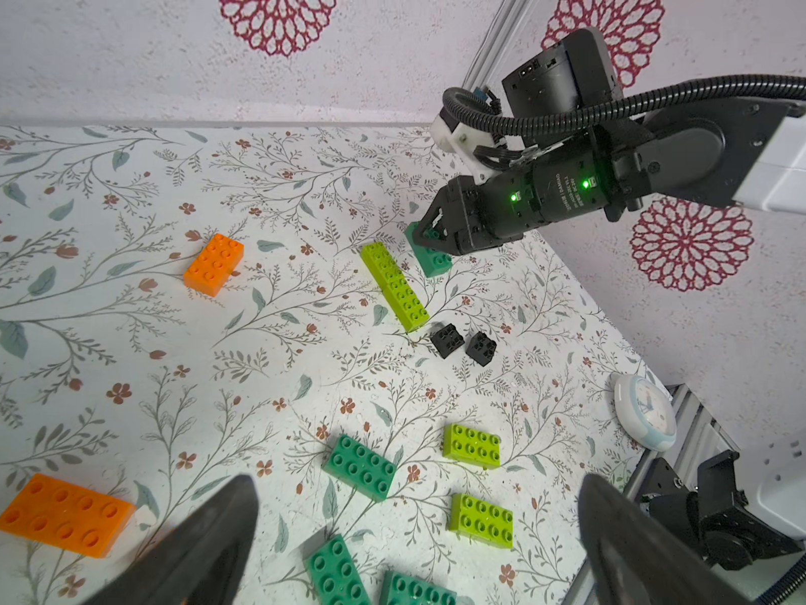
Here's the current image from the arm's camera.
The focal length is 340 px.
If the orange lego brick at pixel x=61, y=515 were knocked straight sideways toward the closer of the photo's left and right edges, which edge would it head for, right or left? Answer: left
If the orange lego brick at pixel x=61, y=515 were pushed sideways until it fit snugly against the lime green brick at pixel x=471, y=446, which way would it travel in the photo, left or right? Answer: right
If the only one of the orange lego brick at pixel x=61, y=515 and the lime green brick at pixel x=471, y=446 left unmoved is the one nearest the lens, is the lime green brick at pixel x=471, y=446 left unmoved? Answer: no
